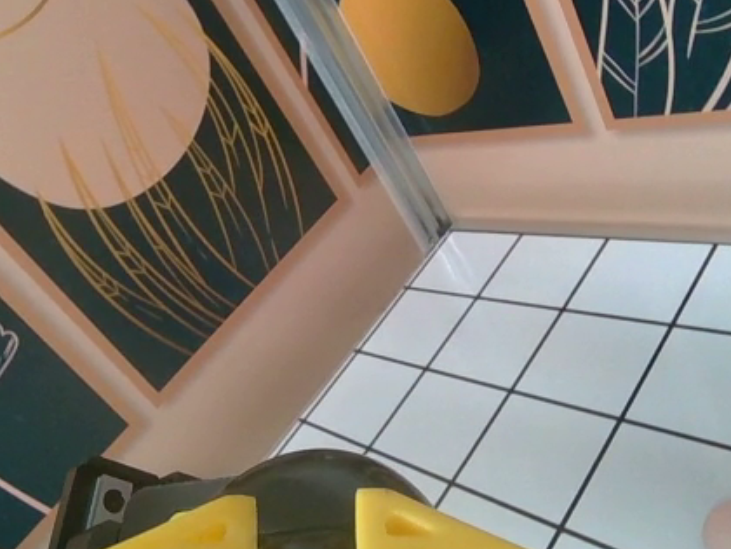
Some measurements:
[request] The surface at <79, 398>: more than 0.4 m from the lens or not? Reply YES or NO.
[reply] YES
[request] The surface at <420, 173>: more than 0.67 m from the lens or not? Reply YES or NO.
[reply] YES
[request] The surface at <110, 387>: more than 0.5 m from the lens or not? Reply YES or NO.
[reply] YES
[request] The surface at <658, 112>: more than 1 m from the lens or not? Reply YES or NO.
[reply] NO
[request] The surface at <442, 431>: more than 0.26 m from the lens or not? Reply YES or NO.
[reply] YES
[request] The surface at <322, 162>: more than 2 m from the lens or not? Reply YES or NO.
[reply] NO
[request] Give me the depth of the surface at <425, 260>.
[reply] That's 0.839 m.
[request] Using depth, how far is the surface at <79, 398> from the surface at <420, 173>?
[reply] Close to 0.482 m.
